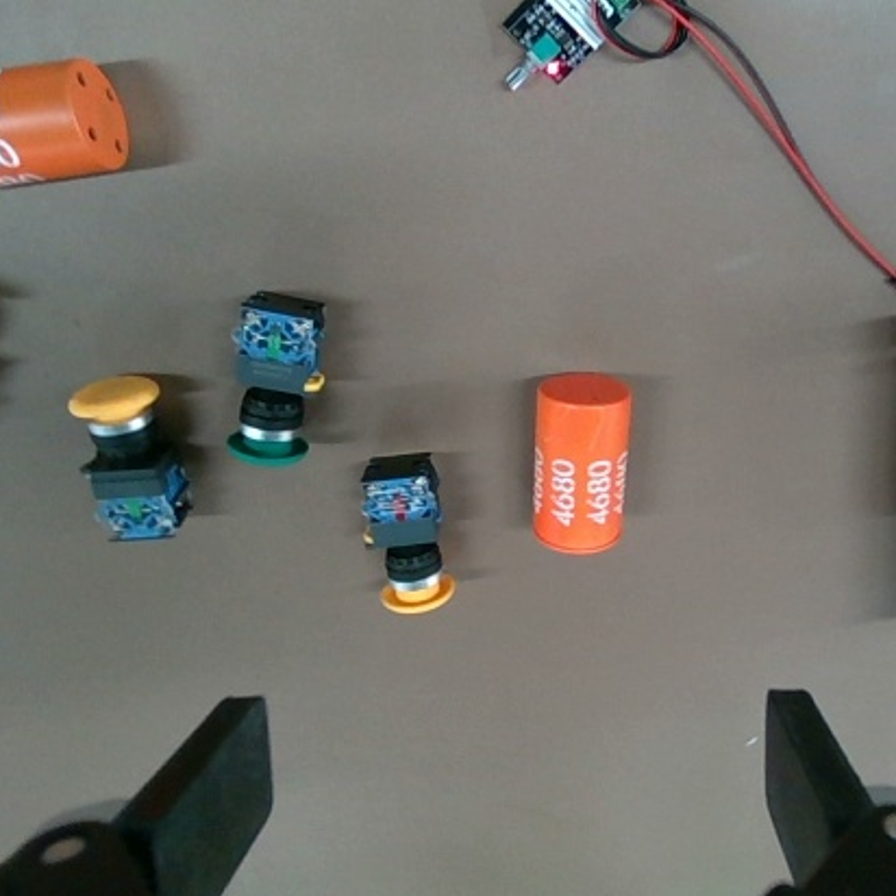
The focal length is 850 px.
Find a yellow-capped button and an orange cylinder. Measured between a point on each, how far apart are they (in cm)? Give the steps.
Yellow-capped button: at (118, 399), depth: about 39.5 cm
Orange cylinder: at (7, 127), depth: about 33.2 cm
Gap in the image plane: about 10.9 cm
Depth gap = 39.5 - 33.2 = 6.3 cm
Straight-line distance = sqrt(gap in the image plane^2 + depth gap^2) = sqrt(10.9^2 + 6.3^2) = 12.6 cm
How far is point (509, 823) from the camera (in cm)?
54.3
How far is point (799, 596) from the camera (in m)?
0.492
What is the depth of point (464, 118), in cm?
38.1
